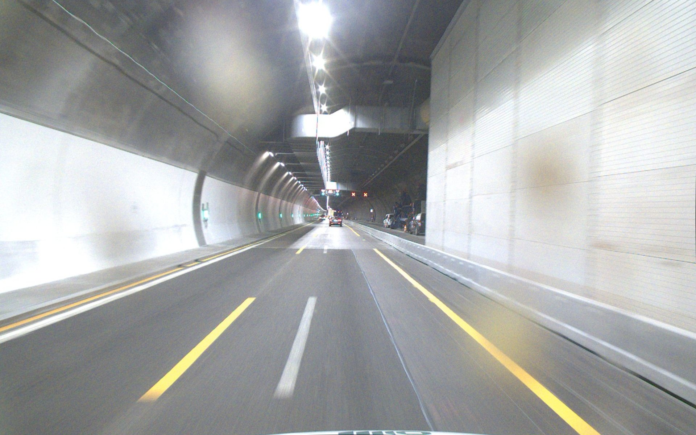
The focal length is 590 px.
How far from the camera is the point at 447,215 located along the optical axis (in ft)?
66.8

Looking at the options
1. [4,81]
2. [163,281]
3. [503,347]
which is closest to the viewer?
[503,347]

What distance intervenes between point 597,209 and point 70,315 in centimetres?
804

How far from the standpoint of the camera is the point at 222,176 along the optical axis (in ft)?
97.2

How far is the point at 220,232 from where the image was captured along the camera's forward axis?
98.6 ft

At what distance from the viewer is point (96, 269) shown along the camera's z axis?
46.0 feet

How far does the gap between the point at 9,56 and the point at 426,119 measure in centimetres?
2148

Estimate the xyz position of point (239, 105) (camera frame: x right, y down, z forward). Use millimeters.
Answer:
(-4639, -4194, 23798)

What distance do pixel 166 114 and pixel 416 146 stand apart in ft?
109

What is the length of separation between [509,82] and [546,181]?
343 cm

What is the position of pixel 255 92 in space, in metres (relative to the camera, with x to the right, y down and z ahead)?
(-3.97, -4.71, 23.76)

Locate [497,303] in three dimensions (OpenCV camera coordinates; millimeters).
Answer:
(2516, 1496, 10243)

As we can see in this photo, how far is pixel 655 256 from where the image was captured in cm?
709

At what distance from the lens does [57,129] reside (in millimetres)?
12127

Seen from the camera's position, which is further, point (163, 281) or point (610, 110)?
point (163, 281)

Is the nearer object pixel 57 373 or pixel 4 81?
pixel 57 373

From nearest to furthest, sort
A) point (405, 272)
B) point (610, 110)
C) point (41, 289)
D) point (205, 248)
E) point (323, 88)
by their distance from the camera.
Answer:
1. point (610, 110)
2. point (41, 289)
3. point (405, 272)
4. point (205, 248)
5. point (323, 88)

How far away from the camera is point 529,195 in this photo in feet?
38.6

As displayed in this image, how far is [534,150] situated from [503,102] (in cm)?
268

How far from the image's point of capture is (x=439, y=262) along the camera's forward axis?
16.7 meters

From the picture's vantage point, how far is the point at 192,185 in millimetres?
24253

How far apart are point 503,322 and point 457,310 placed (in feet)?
3.37

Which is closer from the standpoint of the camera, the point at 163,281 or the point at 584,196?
the point at 584,196
